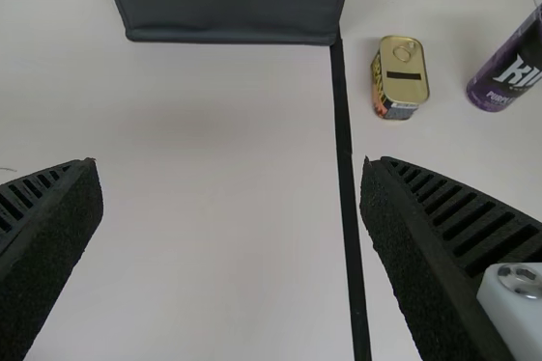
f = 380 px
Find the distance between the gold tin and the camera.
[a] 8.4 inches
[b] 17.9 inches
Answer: [b] 17.9 inches
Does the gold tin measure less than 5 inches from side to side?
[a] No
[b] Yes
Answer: [b] Yes
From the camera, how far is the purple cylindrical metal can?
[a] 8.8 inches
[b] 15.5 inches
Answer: [b] 15.5 inches
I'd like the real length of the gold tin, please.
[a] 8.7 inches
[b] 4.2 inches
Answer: [b] 4.2 inches
